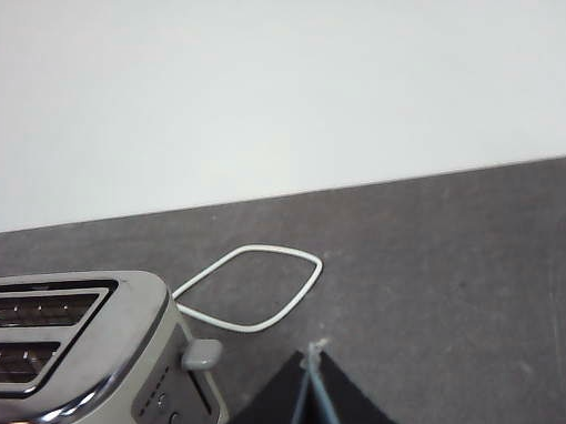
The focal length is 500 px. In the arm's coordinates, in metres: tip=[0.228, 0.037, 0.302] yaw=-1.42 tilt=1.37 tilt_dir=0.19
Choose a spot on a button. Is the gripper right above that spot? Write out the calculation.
Button: at (174, 421)
Going straight down, the gripper lands: below the picture
Error right in the picture ≈ -0.140 m
Error up in the picture ≈ 0.150 m
Picture right, in the arm's axes = (cos(yaw), sin(yaw)) = (cos(-1.42), sin(-1.42)) = (0.150, -0.989)
Picture up, in the arm's axes = (-sin(yaw), cos(yaw)) = (0.989, 0.150)
Move = error right * picture right + error up * picture up = -0.140 * (0.150, -0.989) + 0.150 * (0.989, 0.150) = (0.127, 0.161) m
Target = tip + move = (0.228, 0.037) + (0.127, 0.161) = (0.355, 0.198) m
Length of the move = sqrt(0.127^2 + 0.161^2) = 0.205 m
Lined up (within 0.02 m)? 0.205 >= 0.02, so no
